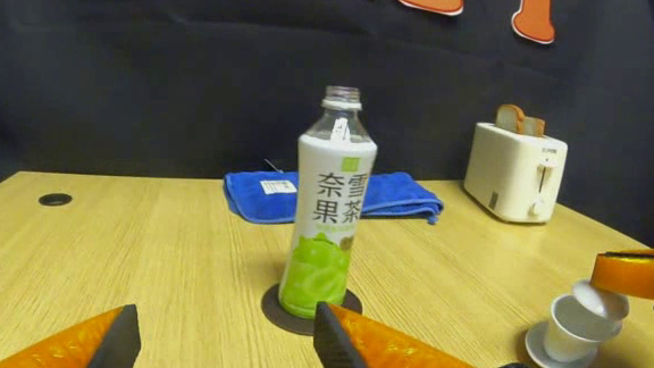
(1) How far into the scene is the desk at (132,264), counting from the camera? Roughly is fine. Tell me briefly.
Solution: Somewhere near 0.35m.
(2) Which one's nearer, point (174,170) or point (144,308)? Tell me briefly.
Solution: Point (144,308), it seems.
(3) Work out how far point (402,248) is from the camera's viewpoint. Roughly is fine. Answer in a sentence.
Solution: It's about 0.49m away.
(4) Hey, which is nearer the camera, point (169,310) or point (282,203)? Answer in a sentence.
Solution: It looks like point (169,310) is nearer.
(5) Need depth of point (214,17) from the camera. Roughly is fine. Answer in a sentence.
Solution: Point (214,17) sits about 0.55m away.
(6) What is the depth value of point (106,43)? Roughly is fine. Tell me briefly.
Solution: About 0.50m from the camera.
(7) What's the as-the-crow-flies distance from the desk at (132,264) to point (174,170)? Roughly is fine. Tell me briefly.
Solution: approx 0.32m
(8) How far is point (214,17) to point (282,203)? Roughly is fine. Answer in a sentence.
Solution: It's about 0.38m.
